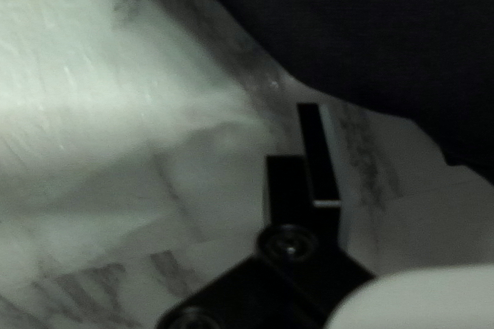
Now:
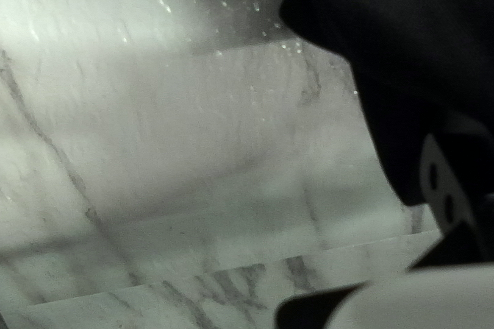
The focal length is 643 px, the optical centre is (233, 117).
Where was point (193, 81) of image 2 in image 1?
out of view
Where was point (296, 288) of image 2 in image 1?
[174, 297]
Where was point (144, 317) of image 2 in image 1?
out of view
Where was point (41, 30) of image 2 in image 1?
out of view
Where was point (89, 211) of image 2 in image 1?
out of view
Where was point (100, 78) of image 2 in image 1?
out of view
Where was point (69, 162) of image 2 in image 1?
out of view
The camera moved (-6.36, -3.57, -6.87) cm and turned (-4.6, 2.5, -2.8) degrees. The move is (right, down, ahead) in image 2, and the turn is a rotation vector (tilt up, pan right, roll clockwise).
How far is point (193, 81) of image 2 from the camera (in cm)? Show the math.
In image 1: out of view, so can't triangulate
Estimated depth: about 23.1 cm
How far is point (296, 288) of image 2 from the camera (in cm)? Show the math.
In image 1: (174, 297)
Lens distortion: small
Without the rotation = (174, 297) rotated by (4.6, -2.5, 2.8) degrees = (140, 240)
Disparity in x = 140 - 296 = -156 px
Pixels from centre = 140 - 233 = -93 px
Depth = (focal length * move right - pixels from centre * move ahead) / disparity = (643 * (-6.36) - (-93) * (-6.87)) / (-156) = (-4089.48 - 638.91) / (-156) = -4728.39 / (-156) = 30.3 cm
